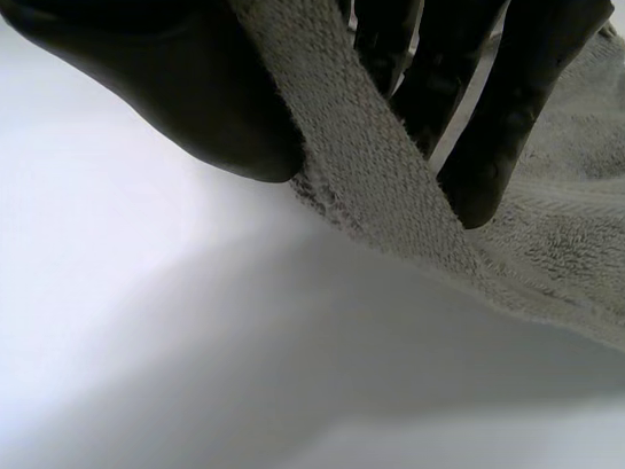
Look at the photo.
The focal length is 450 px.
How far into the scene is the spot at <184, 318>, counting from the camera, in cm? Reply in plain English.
The spot at <184, 318> is at a depth of 19.4 cm.
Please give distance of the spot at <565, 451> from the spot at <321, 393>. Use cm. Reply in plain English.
distance from the spot at <565, 451> to the spot at <321, 393> is roughly 11.0 cm
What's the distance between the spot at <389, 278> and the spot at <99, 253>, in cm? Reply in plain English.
Going straight from the spot at <389, 278> to the spot at <99, 253> covers 13.4 cm.
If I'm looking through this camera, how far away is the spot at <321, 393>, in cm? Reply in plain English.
From the viewpoint of this photo, the spot at <321, 393> is 18.7 cm away.
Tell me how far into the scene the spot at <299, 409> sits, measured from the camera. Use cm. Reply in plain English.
Measured from the camera, the spot at <299, 409> is 18.3 cm away.
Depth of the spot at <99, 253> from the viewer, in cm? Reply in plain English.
The spot at <99, 253> sits 20.3 cm from the camera.
